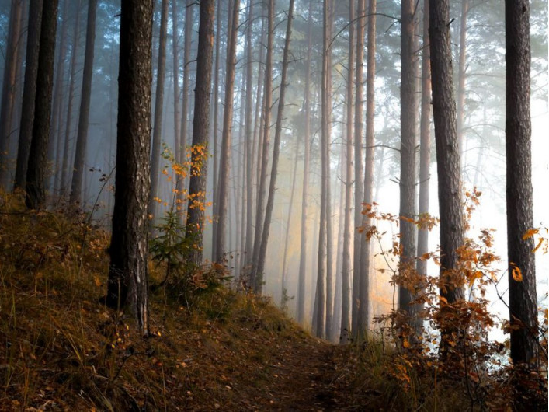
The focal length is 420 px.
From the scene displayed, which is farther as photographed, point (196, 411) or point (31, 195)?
point (31, 195)

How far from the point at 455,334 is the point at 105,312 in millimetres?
3650

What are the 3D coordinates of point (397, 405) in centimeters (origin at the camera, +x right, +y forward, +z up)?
(112, 380, -181)

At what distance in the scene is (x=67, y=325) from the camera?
3387mm

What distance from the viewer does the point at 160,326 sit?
4763mm

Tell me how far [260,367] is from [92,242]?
2966mm

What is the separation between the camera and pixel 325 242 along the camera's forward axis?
14.9 metres

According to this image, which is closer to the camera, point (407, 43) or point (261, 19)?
point (407, 43)

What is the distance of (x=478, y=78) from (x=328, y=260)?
12.2m

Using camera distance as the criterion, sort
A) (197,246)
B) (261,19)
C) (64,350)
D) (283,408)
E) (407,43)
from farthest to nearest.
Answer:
(261,19) > (407,43) > (197,246) > (283,408) > (64,350)

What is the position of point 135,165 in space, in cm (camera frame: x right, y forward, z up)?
(-142, 423, 42)

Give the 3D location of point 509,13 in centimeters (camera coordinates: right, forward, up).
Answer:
(270, 482, 221)

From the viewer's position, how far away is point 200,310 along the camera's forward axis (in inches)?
237

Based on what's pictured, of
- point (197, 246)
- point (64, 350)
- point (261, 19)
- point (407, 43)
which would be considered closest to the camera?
point (64, 350)

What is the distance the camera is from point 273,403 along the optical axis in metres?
4.36

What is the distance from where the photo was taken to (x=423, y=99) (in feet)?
38.6

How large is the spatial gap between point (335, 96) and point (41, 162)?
866 inches

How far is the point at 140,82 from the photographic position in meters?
4.26

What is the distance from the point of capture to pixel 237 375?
15.8 ft

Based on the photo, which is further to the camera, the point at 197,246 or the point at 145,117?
the point at 197,246

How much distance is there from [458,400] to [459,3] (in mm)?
18601

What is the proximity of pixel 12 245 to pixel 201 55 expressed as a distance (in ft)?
19.4

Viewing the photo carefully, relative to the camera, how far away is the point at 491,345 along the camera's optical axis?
4.25m
